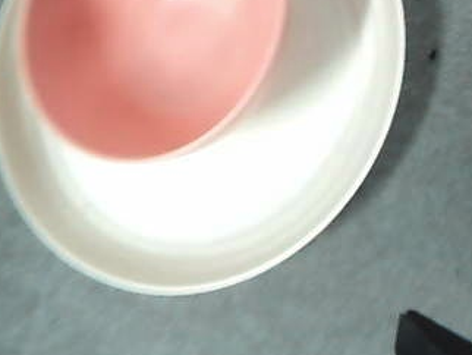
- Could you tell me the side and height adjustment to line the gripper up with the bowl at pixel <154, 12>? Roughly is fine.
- left 0 centimetres, then up 3 centimetres
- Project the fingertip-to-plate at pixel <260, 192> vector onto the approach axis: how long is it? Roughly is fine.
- 17 centimetres
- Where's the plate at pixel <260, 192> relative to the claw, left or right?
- right
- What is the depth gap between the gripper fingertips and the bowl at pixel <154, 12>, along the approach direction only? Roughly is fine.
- 23 centimetres
